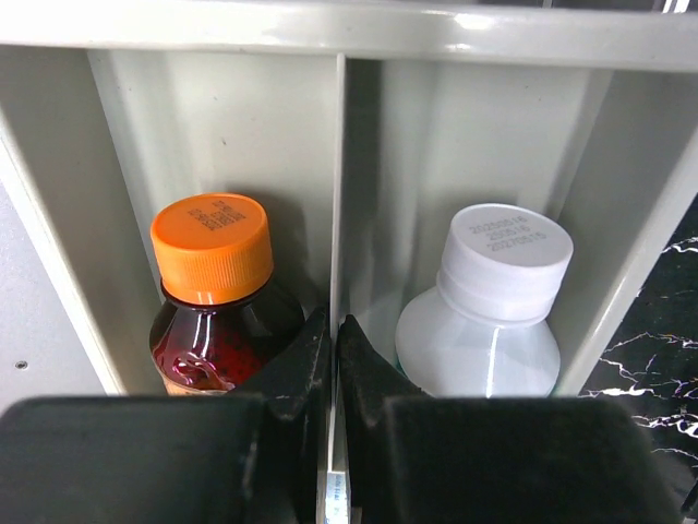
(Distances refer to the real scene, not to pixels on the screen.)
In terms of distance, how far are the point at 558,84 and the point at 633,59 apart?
0.152 feet

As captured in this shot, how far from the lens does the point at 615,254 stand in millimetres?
125

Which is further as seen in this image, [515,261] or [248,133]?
[248,133]

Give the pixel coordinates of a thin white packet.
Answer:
(332, 480)

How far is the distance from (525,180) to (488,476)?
136 mm

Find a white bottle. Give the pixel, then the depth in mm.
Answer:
(505, 252), 115 mm

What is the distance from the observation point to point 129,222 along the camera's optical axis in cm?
15.4

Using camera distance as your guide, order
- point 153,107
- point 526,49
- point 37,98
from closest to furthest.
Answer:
point 526,49 < point 37,98 < point 153,107

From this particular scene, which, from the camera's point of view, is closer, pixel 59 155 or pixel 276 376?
pixel 276 376

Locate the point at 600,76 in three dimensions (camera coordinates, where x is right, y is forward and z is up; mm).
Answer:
(76, 123, 55)

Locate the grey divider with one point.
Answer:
(340, 164)

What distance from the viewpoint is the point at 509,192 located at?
15.0 centimetres

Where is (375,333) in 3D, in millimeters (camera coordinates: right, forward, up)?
(15, 184, -29)

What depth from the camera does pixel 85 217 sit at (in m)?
0.133

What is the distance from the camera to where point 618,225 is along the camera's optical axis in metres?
0.124

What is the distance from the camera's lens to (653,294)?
281 mm

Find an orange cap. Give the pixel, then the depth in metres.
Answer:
(212, 247), 0.115 metres

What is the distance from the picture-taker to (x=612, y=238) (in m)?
0.126

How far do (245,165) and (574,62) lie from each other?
0.098m

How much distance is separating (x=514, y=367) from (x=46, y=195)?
142 mm

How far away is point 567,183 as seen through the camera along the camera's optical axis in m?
0.145
